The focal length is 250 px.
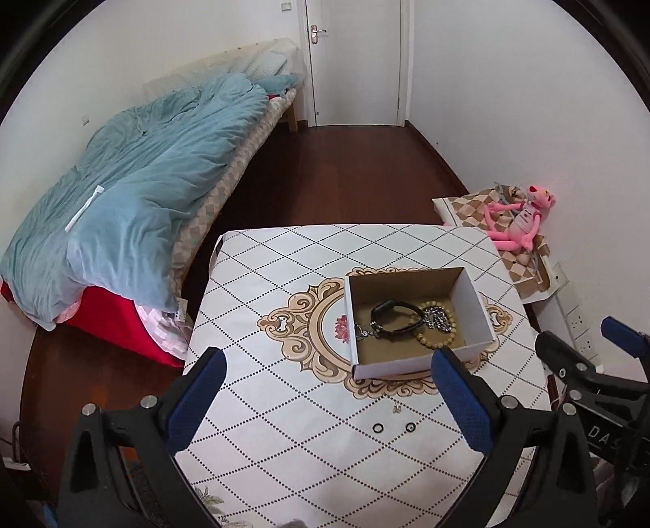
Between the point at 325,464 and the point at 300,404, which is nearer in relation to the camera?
the point at 325,464

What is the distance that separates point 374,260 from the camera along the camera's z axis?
0.432 m

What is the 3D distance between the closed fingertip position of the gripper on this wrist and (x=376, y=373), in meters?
0.183

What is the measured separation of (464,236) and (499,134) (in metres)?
0.809

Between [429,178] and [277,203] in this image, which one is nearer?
[277,203]

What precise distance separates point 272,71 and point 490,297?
214.2cm

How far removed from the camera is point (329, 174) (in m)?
1.479

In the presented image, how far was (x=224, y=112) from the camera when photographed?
30.50 inches

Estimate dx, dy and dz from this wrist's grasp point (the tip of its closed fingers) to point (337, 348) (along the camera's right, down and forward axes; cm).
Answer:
(1.4, 6.5, 20.6)

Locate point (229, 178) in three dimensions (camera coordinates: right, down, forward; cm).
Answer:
(-30.6, -30.6, 69.8)

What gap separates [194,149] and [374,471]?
802mm

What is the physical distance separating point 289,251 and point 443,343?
0.306 metres

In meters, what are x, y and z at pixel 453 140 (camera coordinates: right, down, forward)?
(0.791, -0.846, 1.242)

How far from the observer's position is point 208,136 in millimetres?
618

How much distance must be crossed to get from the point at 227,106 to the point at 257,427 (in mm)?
1173

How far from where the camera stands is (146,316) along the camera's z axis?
1.364ft

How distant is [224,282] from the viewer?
418 mm

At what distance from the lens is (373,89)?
1.774 meters

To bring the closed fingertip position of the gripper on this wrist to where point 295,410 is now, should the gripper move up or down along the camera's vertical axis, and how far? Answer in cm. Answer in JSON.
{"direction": "down", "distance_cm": 13.6}

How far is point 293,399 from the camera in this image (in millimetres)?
295

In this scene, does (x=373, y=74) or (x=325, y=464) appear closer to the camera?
(x=325, y=464)

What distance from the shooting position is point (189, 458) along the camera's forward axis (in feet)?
0.764

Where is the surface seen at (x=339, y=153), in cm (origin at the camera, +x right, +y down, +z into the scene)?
(8.7, -90.0, 166.9)

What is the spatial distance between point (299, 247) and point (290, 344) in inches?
7.49

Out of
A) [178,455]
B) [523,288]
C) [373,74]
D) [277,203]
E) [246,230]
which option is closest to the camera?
[178,455]

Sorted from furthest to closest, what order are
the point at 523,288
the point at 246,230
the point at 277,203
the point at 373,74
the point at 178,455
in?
1. the point at 373,74
2. the point at 277,203
3. the point at 523,288
4. the point at 246,230
5. the point at 178,455

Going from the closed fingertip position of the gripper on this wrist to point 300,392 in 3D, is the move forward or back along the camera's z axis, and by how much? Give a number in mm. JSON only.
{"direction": "forward", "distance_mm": 169}
